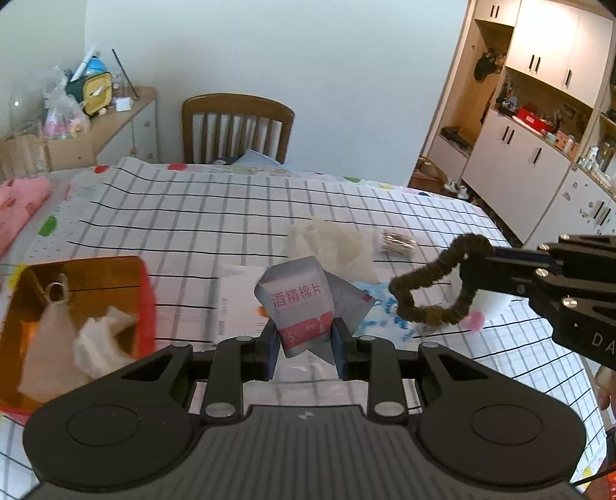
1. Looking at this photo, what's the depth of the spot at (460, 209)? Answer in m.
About 0.655 meters.
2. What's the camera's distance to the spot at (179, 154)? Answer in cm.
114.9 centimeters.
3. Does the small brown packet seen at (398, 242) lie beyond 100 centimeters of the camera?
no
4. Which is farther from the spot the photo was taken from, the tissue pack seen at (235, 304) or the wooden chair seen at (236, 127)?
That would be the wooden chair.
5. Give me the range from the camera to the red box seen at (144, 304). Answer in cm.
I'd estimate 25.2 centimeters.
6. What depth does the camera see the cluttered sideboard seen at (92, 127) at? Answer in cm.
Somewhere near 61.9 centimeters.
